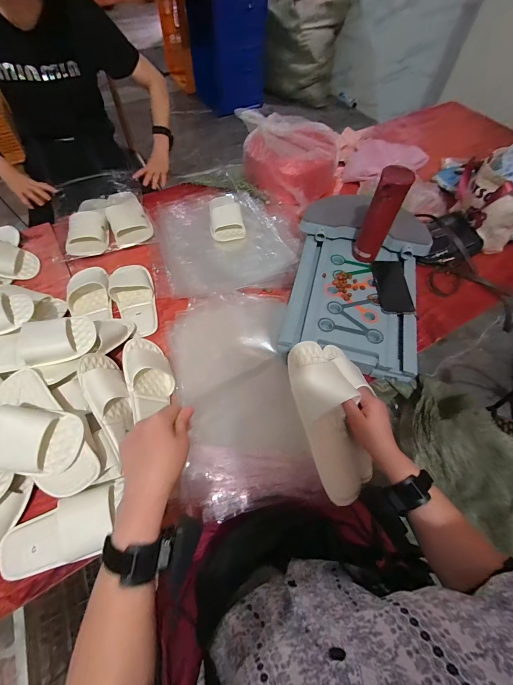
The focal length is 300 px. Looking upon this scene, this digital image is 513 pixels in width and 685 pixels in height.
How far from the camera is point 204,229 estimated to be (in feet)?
3.02

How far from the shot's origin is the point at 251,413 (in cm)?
59.8

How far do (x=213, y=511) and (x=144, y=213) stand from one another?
85.4 cm

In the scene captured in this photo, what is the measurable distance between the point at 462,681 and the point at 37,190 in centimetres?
127.2

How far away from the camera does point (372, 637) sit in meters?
0.24

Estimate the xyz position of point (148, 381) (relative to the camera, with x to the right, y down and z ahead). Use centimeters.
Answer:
(-22.3, 8.1, 60.9)

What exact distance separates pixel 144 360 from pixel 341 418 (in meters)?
0.39

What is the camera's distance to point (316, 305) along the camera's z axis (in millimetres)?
711

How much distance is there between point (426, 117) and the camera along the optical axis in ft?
4.85

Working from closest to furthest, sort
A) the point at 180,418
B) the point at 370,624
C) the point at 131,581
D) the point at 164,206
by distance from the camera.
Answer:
1. the point at 370,624
2. the point at 131,581
3. the point at 180,418
4. the point at 164,206

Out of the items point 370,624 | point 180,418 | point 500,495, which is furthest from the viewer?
point 500,495

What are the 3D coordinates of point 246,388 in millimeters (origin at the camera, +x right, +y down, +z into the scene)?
(-21, 97, 627)

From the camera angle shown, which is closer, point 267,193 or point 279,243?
point 279,243

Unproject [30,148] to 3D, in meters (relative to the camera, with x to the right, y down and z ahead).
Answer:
(-0.747, -0.642, 0.978)

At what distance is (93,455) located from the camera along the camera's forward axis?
18.79 inches

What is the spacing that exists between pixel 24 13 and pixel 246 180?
67.5cm

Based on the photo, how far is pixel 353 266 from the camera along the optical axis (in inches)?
31.14

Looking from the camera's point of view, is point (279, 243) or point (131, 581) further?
point (279, 243)

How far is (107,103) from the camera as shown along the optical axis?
4.096 feet

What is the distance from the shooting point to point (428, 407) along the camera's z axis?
2.993 ft

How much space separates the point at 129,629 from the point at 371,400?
0.41 m

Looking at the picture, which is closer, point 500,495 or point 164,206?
point 500,495

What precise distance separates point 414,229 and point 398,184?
26.9cm
